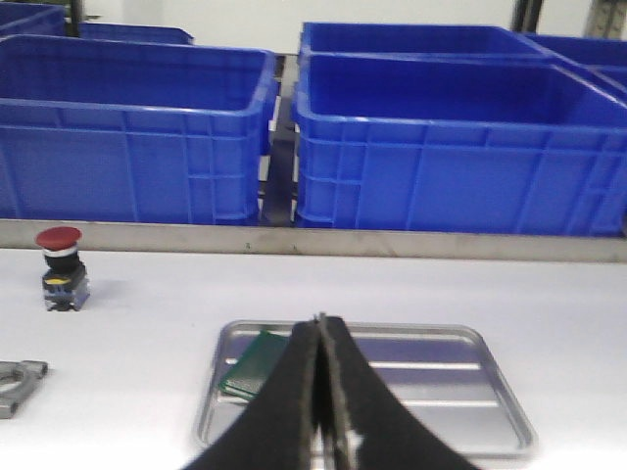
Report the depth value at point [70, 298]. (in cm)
It's roughly 46.5 centimetres from the lens.
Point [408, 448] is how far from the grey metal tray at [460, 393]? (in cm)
Around 35.3 centimetres.
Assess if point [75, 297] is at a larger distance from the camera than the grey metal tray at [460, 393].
yes
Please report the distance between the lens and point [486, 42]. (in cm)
Depth: 108.2 centimetres.
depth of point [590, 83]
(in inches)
The depth is 27.3 inches.
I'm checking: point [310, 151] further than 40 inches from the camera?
no
